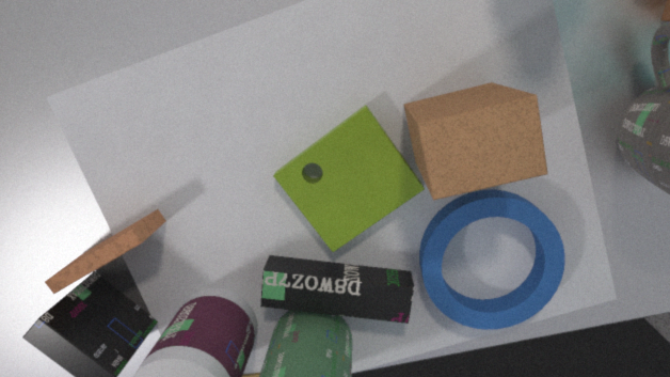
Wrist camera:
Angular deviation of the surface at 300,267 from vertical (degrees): 0
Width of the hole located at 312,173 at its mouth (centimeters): 1.5
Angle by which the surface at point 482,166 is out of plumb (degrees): 90
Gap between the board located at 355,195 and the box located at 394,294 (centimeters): 1.4
